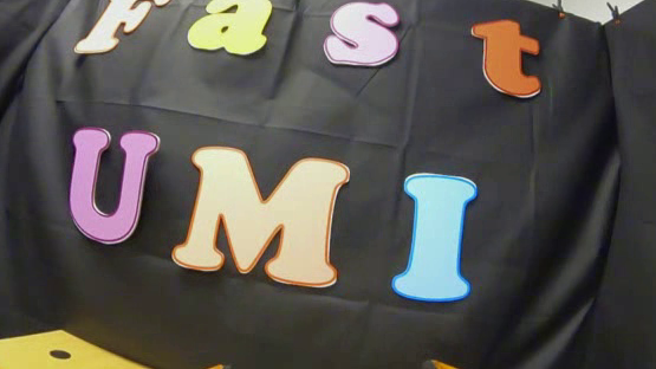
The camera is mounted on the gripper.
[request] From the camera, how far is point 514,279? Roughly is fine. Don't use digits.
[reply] Seven hundred thirty-four millimetres
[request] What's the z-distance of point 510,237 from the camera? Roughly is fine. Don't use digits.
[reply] Seven hundred fifty-nine millimetres
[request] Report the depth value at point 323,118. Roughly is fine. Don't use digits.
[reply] Eight hundred seventy-four millimetres
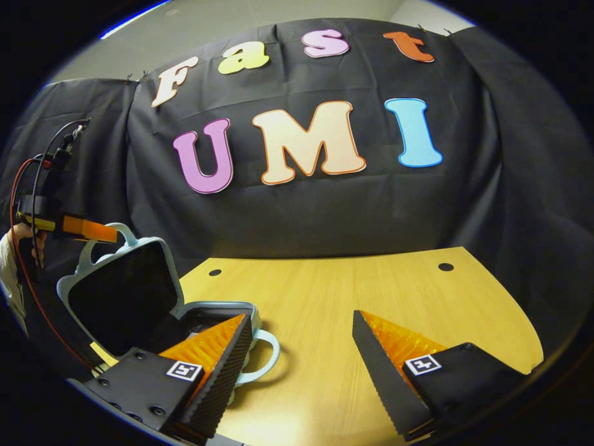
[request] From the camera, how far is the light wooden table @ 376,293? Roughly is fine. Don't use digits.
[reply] Five hundred twenty-four millimetres
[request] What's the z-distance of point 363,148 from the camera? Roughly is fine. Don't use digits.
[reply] Six hundred forty millimetres
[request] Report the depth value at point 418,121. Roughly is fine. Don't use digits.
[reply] Five hundred sixty-three millimetres
